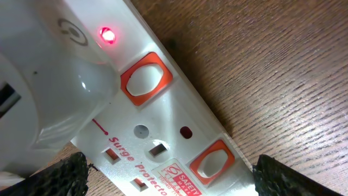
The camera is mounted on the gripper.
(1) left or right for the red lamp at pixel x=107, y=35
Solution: left
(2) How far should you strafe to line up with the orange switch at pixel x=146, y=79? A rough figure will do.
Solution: 0.01 metres to the left
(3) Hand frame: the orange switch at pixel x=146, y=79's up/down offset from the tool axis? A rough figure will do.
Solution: 0.05 metres up
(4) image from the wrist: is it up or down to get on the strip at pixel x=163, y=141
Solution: up
